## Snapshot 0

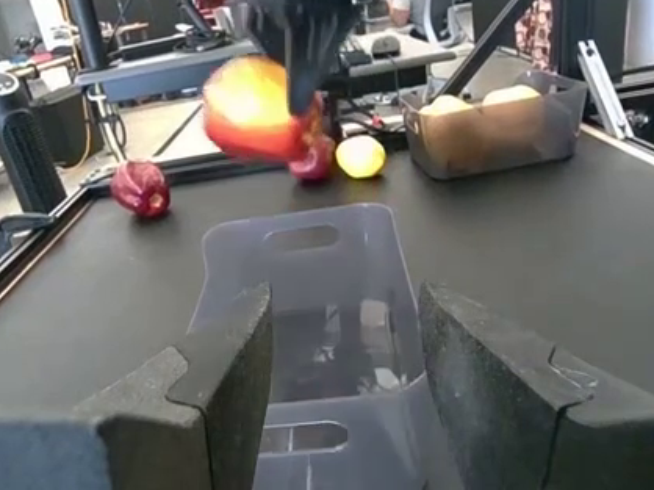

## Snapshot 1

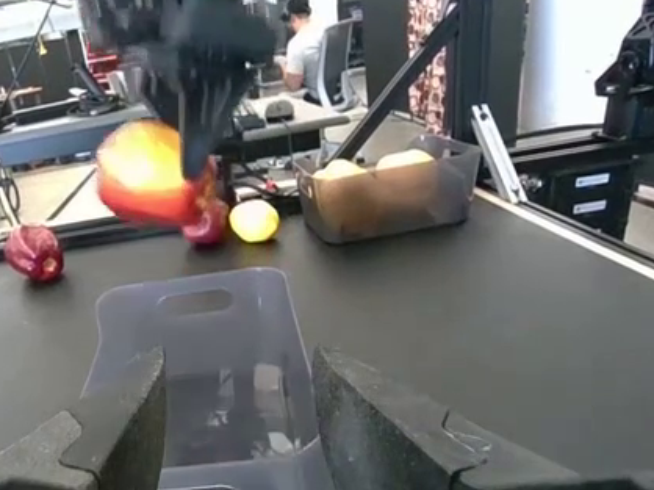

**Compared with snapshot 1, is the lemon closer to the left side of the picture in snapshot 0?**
no

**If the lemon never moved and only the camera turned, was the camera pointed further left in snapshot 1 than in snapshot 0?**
no

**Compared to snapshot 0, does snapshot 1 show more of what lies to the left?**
no

